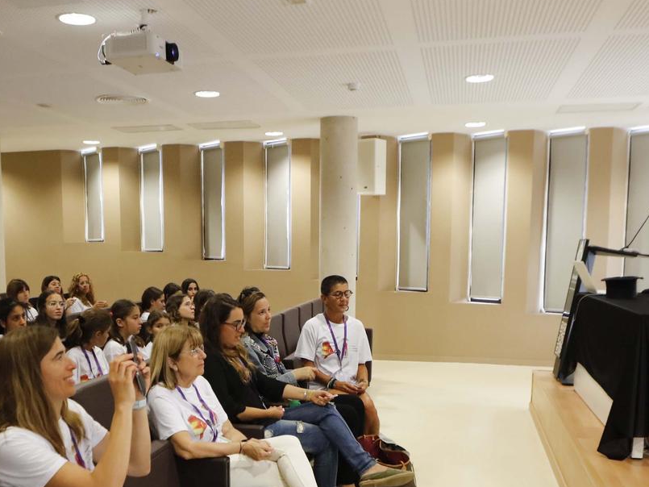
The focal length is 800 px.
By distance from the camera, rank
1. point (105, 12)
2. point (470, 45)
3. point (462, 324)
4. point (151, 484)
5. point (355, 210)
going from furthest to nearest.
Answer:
point (462, 324) > point (355, 210) > point (470, 45) > point (105, 12) > point (151, 484)

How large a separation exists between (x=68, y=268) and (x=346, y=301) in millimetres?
7908

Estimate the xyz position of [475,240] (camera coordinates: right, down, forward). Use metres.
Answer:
(1.87, 0.02, 10.72)

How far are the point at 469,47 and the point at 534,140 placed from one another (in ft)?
15.3

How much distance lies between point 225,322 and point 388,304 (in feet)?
21.5

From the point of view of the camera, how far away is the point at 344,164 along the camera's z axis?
8.59 meters

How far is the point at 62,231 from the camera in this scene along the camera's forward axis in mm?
12122

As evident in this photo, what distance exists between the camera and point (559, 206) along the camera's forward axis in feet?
34.6

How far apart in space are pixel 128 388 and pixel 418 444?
3981 mm

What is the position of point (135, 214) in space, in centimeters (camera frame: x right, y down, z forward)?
(-291, -44, 1204)

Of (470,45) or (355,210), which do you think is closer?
(470,45)

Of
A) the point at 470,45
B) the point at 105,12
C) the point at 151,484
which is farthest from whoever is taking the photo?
the point at 470,45

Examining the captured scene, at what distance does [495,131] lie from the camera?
10253 millimetres

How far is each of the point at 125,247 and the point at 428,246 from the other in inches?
178

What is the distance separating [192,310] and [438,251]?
4.92m

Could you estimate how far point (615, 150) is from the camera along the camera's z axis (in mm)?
10153

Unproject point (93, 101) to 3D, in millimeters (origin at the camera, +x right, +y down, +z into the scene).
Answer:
(-2209, -1334, 7569)

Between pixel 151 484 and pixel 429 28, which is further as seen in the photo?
pixel 429 28

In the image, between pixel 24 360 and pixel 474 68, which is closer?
pixel 24 360

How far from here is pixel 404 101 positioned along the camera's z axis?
7.84m

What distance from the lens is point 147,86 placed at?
22.8 ft

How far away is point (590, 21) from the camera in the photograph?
5236mm

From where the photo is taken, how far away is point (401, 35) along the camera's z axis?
5.40 m
